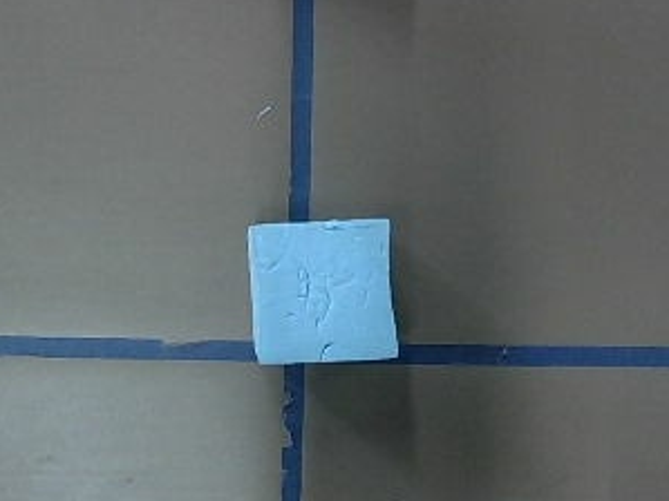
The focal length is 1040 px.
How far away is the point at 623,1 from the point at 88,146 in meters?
0.262

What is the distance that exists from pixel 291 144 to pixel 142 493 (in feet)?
0.602

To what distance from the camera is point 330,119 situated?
0.499 m

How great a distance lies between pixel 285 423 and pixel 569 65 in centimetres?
21.8

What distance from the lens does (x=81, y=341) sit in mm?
489

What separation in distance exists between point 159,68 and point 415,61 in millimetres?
121

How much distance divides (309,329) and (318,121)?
10.9 cm

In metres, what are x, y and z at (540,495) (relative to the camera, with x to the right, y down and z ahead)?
(0.100, 0.120, 0.511)

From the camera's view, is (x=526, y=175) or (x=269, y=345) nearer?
(x=269, y=345)

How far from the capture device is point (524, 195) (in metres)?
0.508

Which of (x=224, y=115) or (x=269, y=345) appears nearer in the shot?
(x=269, y=345)

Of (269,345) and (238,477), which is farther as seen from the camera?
(238,477)

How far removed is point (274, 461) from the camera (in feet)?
1.637

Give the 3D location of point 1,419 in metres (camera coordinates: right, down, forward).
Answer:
(-0.161, 0.081, 0.487)

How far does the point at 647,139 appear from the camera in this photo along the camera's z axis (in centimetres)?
51.2

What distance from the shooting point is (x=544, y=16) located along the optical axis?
0.507 m

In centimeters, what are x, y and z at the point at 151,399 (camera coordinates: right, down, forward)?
(-8.9, 7.2, 49.3)

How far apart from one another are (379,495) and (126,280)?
161 mm

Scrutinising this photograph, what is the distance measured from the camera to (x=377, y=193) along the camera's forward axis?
1.644ft

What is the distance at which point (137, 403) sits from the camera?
19.39 inches

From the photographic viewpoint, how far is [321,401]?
50.0cm
